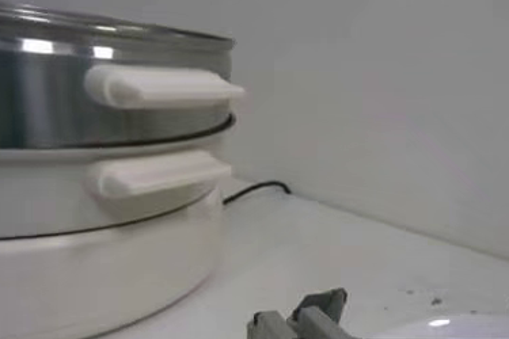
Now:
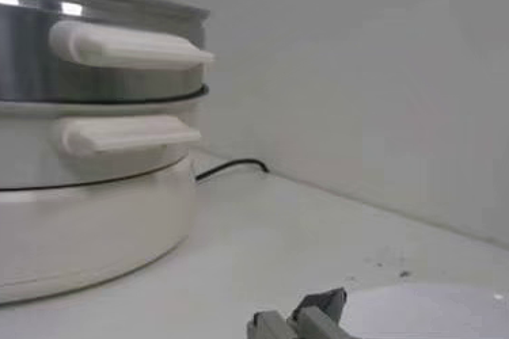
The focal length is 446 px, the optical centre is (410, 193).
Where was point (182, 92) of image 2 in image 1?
[212, 125]
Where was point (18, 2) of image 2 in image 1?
[51, 49]
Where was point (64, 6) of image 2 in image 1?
[96, 50]
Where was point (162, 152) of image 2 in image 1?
[193, 187]
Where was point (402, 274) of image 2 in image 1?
[434, 302]
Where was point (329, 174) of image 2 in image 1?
[352, 195]
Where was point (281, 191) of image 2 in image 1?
[305, 214]
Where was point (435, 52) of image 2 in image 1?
[459, 70]
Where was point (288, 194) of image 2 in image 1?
[312, 217]
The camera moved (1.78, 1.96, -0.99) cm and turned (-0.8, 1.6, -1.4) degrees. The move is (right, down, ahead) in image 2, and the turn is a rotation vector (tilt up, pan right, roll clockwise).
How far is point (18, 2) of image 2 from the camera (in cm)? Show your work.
Match in image 1: (51, 49)
Lens distortion: too large to triangulate
Depth by eye ≈ 25.3 cm
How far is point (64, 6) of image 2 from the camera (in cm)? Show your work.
Match in image 1: (96, 50)
Lens distortion: small
Without the rotation = (96, 50) rotated by (0.8, -1.6, 1.4) degrees = (79, 32)
Shift in y = 32 − 6 = 26 px
Pixels from centre = 32 − 193 = -161 px
Depth = (focal length × move down − pixels from centre × move ahead) ÷ shift = (446 × 1.96 − (-161) × (-0.99)) ÷ 26 = (874.16 − 159.39) ÷ 26 = 714.77 ÷ 26 = 27.5 cm
